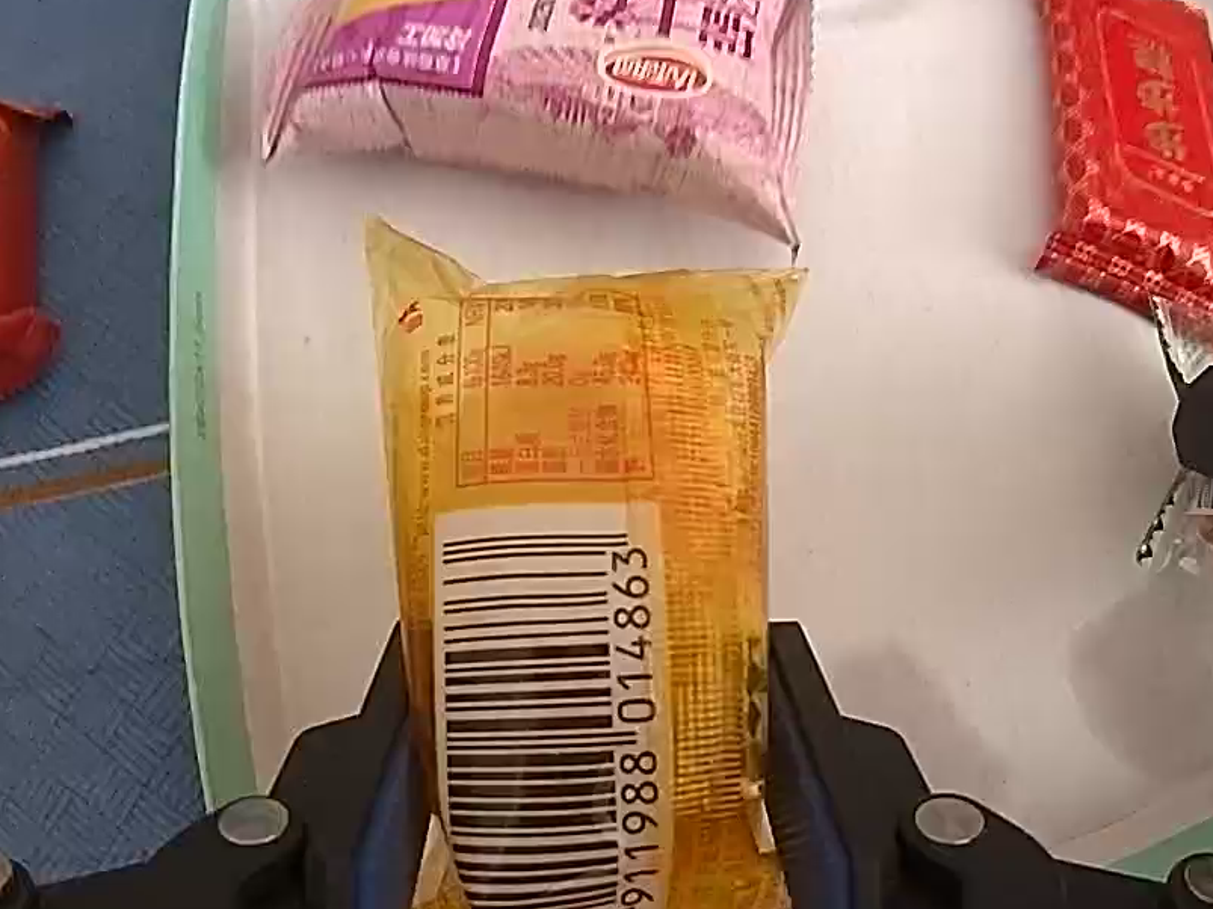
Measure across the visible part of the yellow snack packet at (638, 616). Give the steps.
Real size: about 4.0 cm
Edges: (403, 620), (767, 615)
Apparent size = sqrt((767 - 403)^2 + (620 - 615)^2) = 364 px
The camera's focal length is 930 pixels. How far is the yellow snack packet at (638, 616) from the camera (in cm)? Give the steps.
Depth = focal length * real size / apparent size = 930 * 4.0 / 364 = 10.2 cm
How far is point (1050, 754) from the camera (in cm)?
14.9
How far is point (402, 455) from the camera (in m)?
0.103
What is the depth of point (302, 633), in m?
0.150
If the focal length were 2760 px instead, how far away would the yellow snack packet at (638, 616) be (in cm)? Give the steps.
Depth = focal length * real size / apparent size = 2760 * 4.0 / 364 = 30.3 cm
